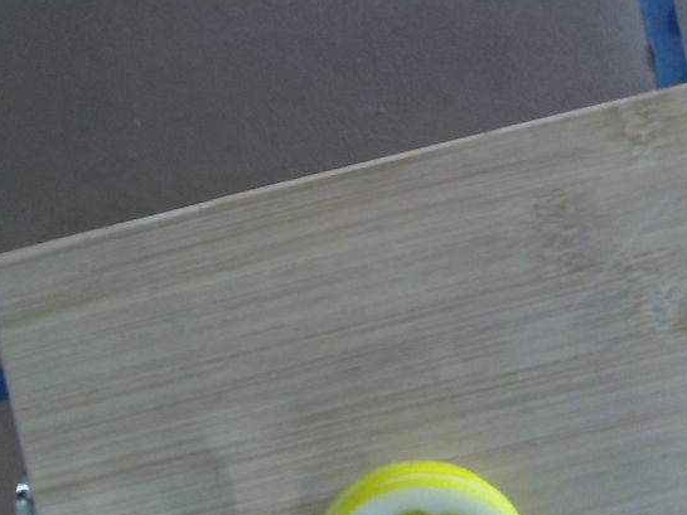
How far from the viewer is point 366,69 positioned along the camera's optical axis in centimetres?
18.8

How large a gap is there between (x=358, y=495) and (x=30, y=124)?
15.2 cm

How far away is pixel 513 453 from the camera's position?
172mm

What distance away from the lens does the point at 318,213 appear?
0.174 meters

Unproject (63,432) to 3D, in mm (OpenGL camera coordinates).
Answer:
(-83, -52, -176)

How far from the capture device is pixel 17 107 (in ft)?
0.619

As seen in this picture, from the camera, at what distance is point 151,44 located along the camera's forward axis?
0.188 m

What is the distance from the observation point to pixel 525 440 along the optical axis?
17.2 centimetres

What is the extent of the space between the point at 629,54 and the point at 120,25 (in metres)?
0.165

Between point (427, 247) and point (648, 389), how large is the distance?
7.8 cm

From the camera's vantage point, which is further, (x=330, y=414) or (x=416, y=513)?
(x=330, y=414)

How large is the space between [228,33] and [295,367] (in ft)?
0.356

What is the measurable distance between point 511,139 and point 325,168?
59 mm

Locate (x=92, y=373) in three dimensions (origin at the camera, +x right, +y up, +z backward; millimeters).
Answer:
(-74, -34, -176)

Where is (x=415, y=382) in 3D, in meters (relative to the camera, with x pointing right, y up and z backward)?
(0.021, -0.037, -0.173)

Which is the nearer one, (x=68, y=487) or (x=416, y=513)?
(x=416, y=513)

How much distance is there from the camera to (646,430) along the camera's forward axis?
17.1cm

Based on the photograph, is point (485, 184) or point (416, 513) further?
point (485, 184)

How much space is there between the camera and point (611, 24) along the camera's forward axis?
186 millimetres

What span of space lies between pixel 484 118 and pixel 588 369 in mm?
84

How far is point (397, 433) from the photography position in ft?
0.569
